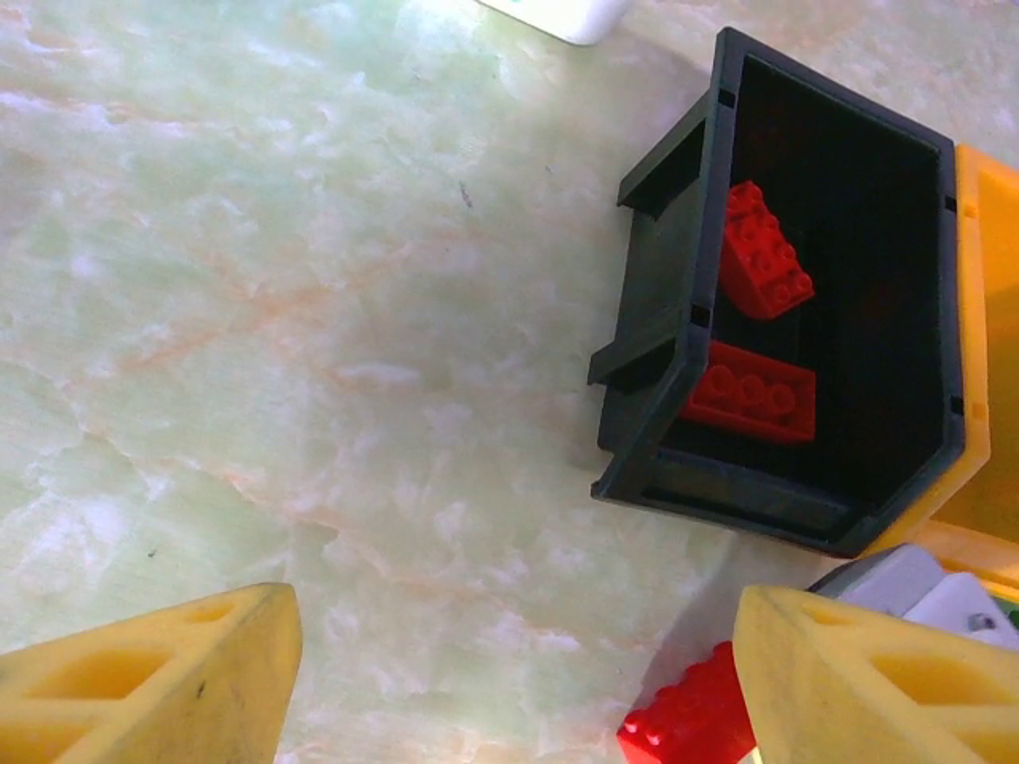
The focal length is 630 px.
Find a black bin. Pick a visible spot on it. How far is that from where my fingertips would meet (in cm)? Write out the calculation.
Where the fingertips would meet: pixel (516, 577), depth: about 9.5 cm
Black bin: pixel (857, 179), depth: about 28.5 cm
Forward = object depth - fingertip depth = 28.5 - 9.5 = 19.0 cm
Right of the fingertips: about 15.9 cm
Down from the fingertips: about -12.3 cm
Straight-line distance = sqrt(forward^2 + right^2 + down^2) = sqrt(19.0^2 + 15.9^2 + (-12.3)^2) = 27.7 cm
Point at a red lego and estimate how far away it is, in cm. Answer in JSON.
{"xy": [694, 723], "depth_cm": 22.7}
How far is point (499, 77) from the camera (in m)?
0.29
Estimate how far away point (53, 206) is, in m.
0.22
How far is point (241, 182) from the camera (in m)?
0.24
